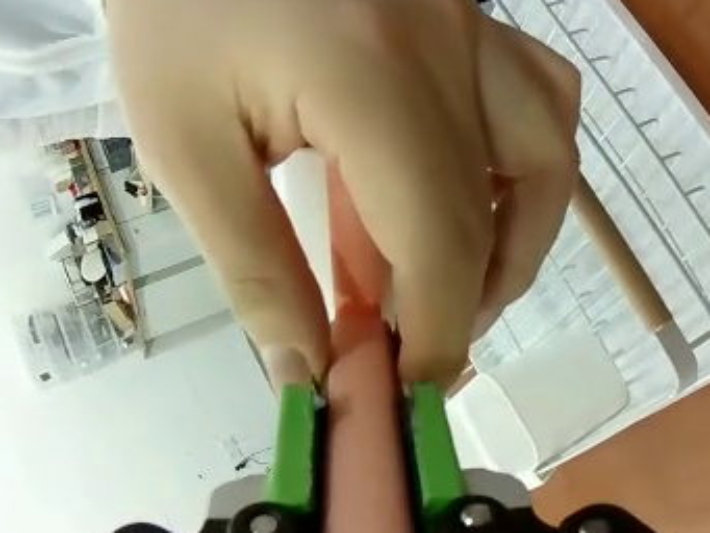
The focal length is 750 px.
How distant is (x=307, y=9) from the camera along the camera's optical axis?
0.157 meters

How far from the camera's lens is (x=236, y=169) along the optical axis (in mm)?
170

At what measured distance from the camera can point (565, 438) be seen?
47.5 cm

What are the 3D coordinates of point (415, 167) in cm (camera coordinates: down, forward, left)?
(-2.1, 15.5, -1.3)

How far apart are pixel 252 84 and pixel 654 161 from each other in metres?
0.369

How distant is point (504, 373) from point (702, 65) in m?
0.237

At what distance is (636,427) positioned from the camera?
1.965 ft

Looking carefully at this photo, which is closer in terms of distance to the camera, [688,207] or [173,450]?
[688,207]

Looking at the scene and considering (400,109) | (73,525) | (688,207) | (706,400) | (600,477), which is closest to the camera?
(400,109)

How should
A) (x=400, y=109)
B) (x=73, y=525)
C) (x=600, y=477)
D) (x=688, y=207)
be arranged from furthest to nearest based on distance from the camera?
(x=73, y=525) → (x=600, y=477) → (x=688, y=207) → (x=400, y=109)

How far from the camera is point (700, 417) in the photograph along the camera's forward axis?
0.523 meters

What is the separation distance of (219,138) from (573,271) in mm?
483

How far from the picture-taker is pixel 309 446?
12.8 cm

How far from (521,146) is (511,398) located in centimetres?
32.5

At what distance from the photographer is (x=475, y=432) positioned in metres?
0.523

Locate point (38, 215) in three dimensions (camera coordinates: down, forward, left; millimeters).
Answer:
(-328, 4681, 2099)

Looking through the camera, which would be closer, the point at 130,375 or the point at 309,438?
the point at 309,438

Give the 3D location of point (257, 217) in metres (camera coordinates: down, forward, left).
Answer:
(-0.011, 0.170, 0.022)

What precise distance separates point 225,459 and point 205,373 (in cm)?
59.3

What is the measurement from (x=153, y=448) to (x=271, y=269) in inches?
191.42

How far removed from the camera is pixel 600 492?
680 mm

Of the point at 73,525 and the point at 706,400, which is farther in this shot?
the point at 73,525

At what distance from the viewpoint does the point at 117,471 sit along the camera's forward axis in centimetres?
457.2
